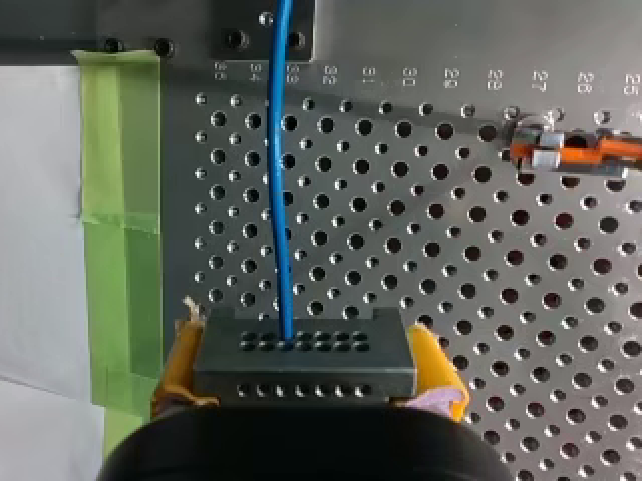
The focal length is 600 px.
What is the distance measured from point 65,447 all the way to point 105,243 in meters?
0.150

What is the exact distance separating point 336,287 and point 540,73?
14.6 centimetres

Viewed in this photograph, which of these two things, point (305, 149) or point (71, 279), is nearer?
point (305, 149)

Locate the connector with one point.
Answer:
[303, 351]

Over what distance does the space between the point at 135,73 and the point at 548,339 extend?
263 mm

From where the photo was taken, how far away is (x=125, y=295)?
362 mm

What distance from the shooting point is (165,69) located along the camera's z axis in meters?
0.329

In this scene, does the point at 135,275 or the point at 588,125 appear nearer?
the point at 588,125

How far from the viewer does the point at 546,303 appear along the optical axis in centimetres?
31.2

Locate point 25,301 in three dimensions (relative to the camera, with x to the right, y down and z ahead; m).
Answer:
(-0.190, 0.039, 0.380)

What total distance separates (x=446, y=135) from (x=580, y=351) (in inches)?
5.06

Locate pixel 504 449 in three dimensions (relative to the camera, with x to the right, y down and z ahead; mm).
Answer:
(99, 113, 328)

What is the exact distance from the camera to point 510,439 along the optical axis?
32.7 centimetres

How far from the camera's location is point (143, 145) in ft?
1.116

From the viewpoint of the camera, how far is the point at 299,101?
0.317 meters

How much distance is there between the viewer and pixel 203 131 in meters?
0.331

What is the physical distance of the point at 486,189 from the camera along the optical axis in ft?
1.001

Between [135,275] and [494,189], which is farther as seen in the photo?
[135,275]
